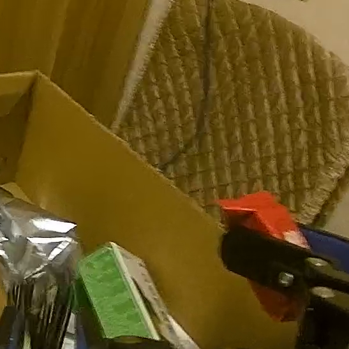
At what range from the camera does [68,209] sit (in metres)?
0.424

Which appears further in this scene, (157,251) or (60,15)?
(60,15)

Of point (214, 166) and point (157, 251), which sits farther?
point (214, 166)

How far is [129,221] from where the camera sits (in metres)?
0.370

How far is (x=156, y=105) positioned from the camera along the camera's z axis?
0.850m

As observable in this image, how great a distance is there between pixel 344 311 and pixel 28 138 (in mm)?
378

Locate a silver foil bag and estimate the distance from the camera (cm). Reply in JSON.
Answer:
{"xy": [31, 242], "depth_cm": 34.5}

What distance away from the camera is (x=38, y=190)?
452 millimetres

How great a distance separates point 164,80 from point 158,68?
23mm

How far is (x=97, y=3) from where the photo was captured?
81.5cm

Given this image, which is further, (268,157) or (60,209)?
(268,157)

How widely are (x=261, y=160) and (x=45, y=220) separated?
17.66 inches

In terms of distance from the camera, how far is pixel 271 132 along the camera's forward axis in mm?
721

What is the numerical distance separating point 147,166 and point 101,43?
60.6 centimetres

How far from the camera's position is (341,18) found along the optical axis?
68.1 cm

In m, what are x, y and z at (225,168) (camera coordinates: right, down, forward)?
(0.084, -0.010, 0.778)

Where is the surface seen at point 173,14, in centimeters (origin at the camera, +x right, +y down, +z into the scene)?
(0.8, -27.7, 80.1)

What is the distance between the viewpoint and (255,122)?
739 millimetres
